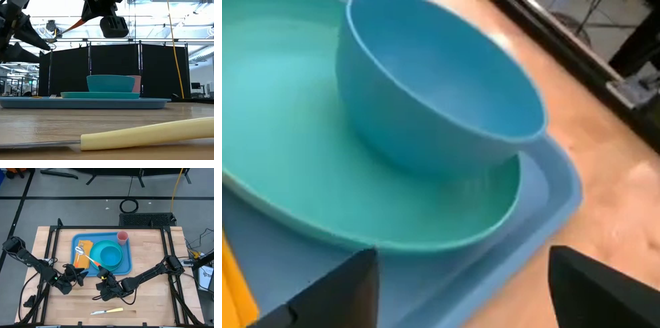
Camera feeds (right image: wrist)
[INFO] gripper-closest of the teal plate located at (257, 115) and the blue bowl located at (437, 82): the teal plate
